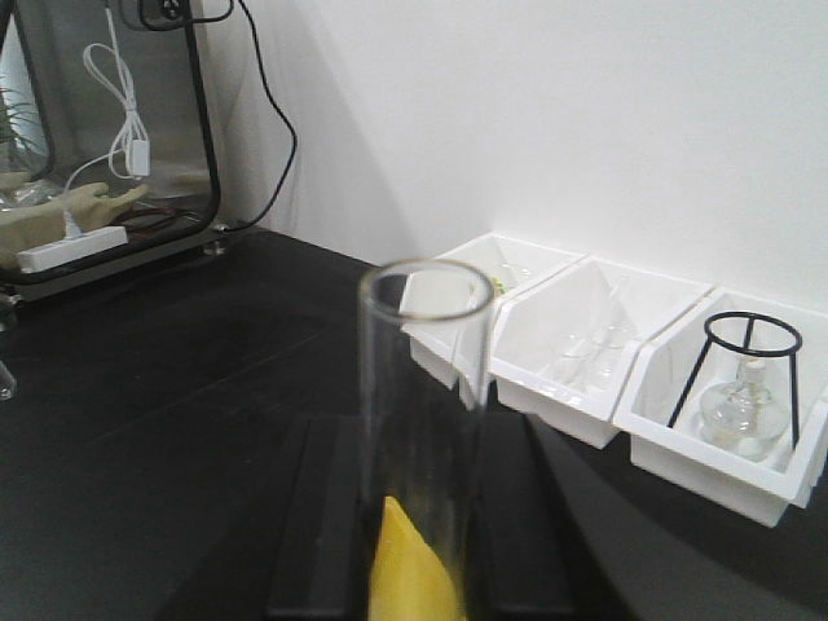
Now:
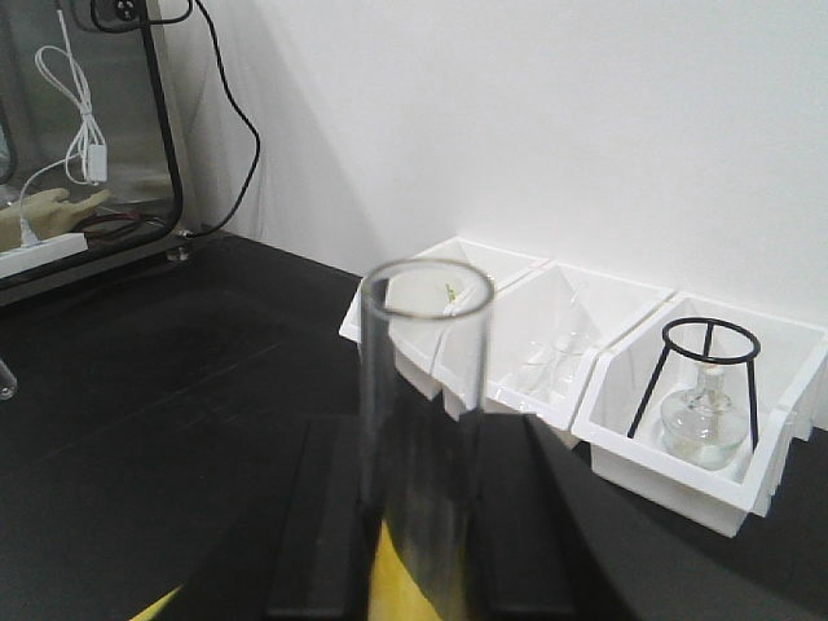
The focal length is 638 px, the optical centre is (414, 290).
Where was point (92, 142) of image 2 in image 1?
[135, 138]
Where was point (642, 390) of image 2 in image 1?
[683, 382]
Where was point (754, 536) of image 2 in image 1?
[796, 527]
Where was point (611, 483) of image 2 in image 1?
[648, 474]
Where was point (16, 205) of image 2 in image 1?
[59, 198]
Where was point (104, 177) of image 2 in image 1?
[146, 172]
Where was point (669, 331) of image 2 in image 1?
[711, 325]
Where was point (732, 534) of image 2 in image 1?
[773, 525]
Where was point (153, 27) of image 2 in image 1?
[196, 26]
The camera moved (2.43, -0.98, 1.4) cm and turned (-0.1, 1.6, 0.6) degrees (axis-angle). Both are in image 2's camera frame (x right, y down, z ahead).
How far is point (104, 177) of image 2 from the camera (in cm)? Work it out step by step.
Match in image 1: (146, 172)
Lens distortion: small
Without the rotation = (146, 172) rotated by (0.1, -1.6, -0.6) degrees = (123, 172)
Shift in x = 123 - 104 = 19 px
Pixels from centre = 123 - 414 = -291 px
Depth = (focal length · move right - pixels from centre · move ahead) / shift = (638 · 2.43 - (-291) · 1.4) / 19 = (1550.34 - (-407.4)) / 19 = 1957.74 / 19 = 103.0 cm
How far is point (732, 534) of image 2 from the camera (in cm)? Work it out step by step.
Match in image 1: (773, 525)
Lens distortion: small
Without the rotation = (773, 525) rotated by (0.1, -1.6, -0.6) degrees = (752, 517)
Shift in x = 752 - 732 = 20 px
Pixels from centre = 752 - 414 = 338 px
Depth = (focal length · move right - pixels from centre · move ahead) / shift = (638 · 2.43 - 338 · 1.4) / 20 = (1550.34 - 473.2) / 20 = 1077.14 / 20 = 53.9 cm
